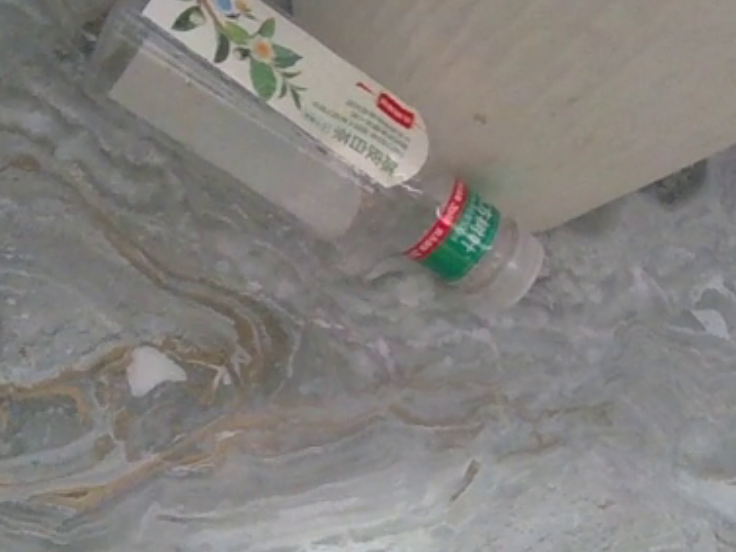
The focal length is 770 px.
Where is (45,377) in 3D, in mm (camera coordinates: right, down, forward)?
(-112, 36, 271)

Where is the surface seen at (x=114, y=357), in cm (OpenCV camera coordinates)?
(-9.3, 3.0, 28.5)

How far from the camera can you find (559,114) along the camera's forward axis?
1.017 ft

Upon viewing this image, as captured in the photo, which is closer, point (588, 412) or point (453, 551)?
point (453, 551)

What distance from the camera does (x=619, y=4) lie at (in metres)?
0.258

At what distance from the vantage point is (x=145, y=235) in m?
0.309

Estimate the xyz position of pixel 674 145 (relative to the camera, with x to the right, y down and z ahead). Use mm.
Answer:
(127, -54, 312)

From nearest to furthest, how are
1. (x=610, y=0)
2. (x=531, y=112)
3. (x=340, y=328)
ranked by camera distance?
(x=610, y=0) → (x=531, y=112) → (x=340, y=328)

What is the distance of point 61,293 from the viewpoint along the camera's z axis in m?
0.284

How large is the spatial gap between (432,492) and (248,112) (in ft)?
0.584

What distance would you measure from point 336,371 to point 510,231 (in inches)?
3.92

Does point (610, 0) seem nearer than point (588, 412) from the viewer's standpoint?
Yes

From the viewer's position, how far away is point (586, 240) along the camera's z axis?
44.8cm

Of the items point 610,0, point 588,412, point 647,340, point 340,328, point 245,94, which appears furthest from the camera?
point 647,340

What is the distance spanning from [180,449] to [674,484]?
0.279 meters

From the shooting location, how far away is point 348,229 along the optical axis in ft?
1.147

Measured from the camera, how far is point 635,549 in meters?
0.384

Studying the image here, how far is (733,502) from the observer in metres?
0.436

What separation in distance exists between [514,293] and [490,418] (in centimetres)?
6.4

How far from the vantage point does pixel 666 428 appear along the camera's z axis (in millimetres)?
429

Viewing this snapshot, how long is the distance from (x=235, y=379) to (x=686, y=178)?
1.215ft

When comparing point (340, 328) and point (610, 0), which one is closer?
point (610, 0)

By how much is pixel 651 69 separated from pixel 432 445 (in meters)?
0.182
